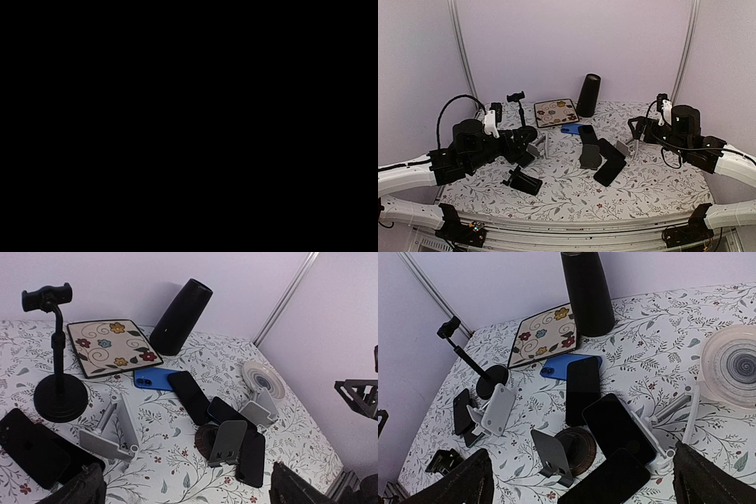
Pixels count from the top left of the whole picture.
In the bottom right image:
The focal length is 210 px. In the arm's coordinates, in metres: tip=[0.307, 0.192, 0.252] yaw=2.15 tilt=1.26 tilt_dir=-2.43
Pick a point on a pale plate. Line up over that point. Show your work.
Pale plate: pixel (746, 366)
Going straight down, the gripper lands at: (647, 497)
Offset right in the image ≈ 0.223 m
Offset up in the image ≈ 0.164 m
Image right, in the arm's axes = (cos(yaw), sin(yaw)) = (cos(2.15), sin(2.15)) = (-0.547, 0.837)
Image up, in the arm's axes = (-sin(yaw), cos(yaw)) = (-0.837, -0.547)
Move = offset right × image right + offset up × image up = 0.223 × (-0.547, 0.837) + 0.164 × (-0.837, -0.547) = (-0.259, 0.097) m
Goal = tip + move = (0.307, 0.192) + (-0.259, 0.097) = (0.048, 0.289) m
Length of the move = √((-0.259)² + 0.097²) = 0.277 m
Lined up already (within 0.02 m)? 0.277 ≥ 0.02, so no
